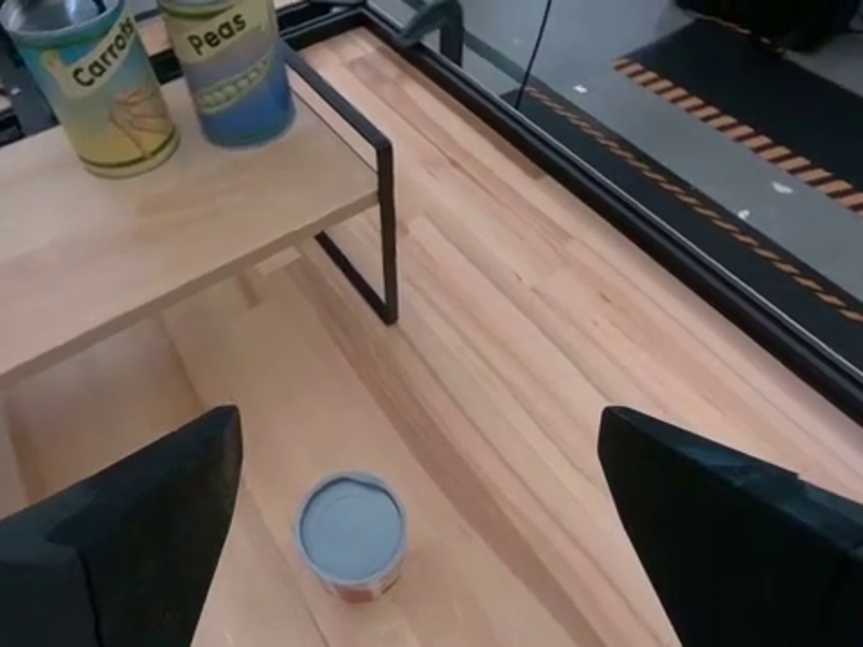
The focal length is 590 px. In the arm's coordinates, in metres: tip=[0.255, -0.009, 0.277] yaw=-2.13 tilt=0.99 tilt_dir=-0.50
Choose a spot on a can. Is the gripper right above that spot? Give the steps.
Can: at (78, 42)
Where the gripper would land: below the image
Error right in the image ≈ -0.180 m
Error up in the image ≈ 0.263 m
Image right, in the arm's axes = (cos(yaw), sin(yaw)) = (cos(-2.13), sin(-2.13)) = (-0.531, -0.848)
Image up, in the arm's axes = (-sin(yaw), cos(yaw)) = (0.848, -0.531)
Move = error right × image right + error up × image up = -0.180 × (-0.531, -0.848) + 0.263 × (0.848, -0.531) = (0.319, 0.013) m
Target = tip + move = (0.255, -0.009) + (0.319, 0.013) = (0.574, 0.004) m
Distance to move = √(0.319² + 0.013²) = 0.319 m
Lined up (within 0.02 m)? 0.319 ≥ 0.02, so no
